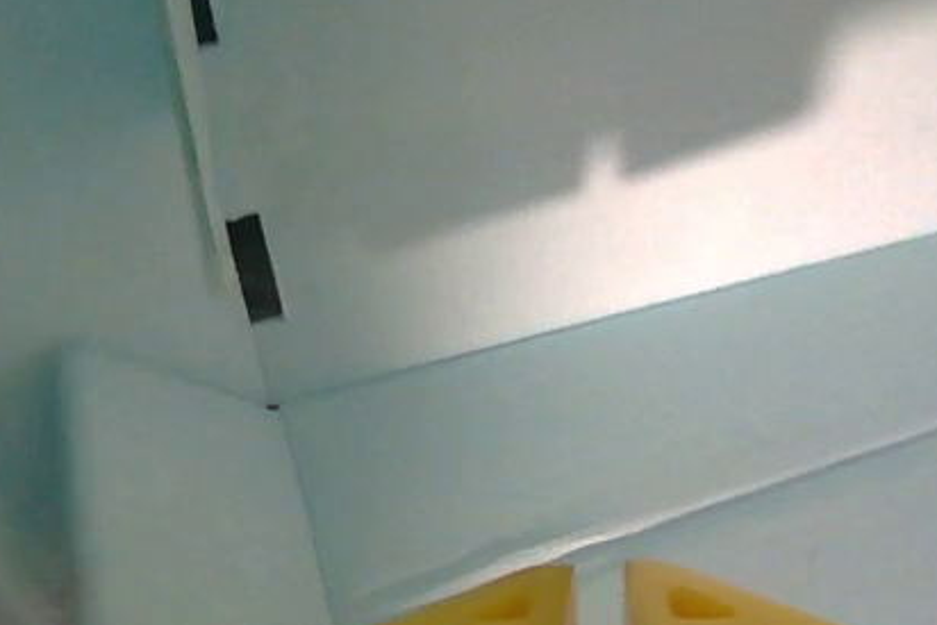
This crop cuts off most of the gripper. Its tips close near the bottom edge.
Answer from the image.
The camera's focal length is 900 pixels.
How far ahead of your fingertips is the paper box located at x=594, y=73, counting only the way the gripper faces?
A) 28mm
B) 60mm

B)

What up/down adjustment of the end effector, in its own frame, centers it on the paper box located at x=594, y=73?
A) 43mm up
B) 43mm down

A)

